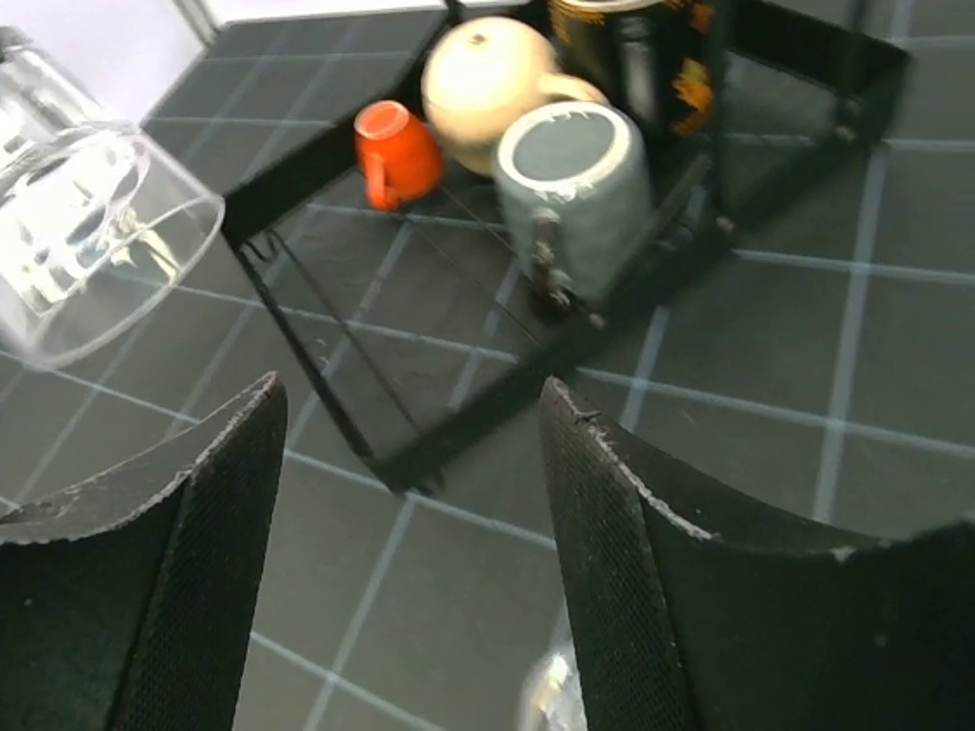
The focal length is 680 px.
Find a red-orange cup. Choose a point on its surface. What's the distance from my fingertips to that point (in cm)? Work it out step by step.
Where the fingertips would meet: at (410, 396), depth ≈ 14.9 cm
Red-orange cup: at (395, 146), depth ≈ 50.7 cm
Forward = object depth - fingertip depth = 50.7 - 14.9 = 35.8 cm
Right of the fingertips ≈ -1.8 cm
Down from the fingertips ≈ -14.3 cm
Distance = sqrt(forward^2 + right^2 + down^2) = sqrt(35.8^2 + (-1.8)^2 + (-14.3)^2) = 38.6 cm
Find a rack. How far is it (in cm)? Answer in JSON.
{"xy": [769, 68], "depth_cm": 51.2}
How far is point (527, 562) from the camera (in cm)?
36.9
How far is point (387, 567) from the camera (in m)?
0.393
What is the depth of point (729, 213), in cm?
38.4
